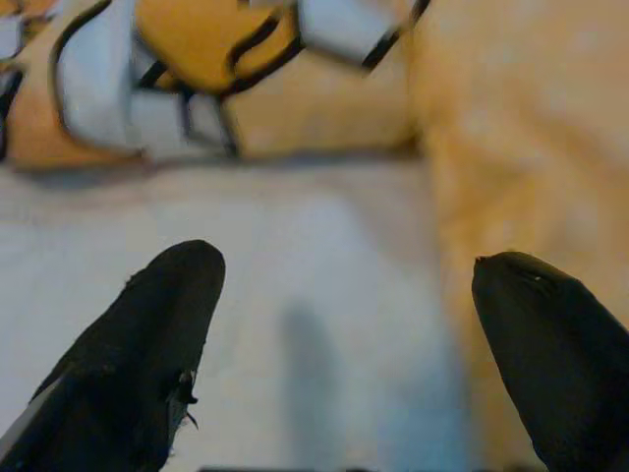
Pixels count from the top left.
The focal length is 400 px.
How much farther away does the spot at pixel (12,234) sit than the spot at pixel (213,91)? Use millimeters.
46
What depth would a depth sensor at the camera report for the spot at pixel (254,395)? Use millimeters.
169
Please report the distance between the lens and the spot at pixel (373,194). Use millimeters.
208
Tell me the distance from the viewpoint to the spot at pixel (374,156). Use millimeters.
220
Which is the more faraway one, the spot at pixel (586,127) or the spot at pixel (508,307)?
spot at pixel (586,127)
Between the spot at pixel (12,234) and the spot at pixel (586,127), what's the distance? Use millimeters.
308
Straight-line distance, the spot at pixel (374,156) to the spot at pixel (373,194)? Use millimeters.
25
